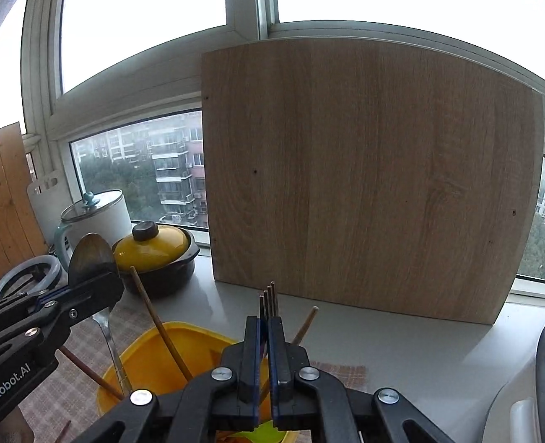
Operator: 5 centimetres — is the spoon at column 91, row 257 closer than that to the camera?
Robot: no
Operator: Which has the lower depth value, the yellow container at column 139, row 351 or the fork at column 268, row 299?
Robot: fork
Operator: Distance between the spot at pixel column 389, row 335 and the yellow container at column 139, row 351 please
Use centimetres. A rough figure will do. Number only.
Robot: 34
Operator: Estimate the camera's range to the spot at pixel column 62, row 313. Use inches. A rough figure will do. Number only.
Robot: 3
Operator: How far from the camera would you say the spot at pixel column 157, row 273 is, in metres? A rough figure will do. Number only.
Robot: 0.38
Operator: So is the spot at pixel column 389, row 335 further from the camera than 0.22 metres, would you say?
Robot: yes
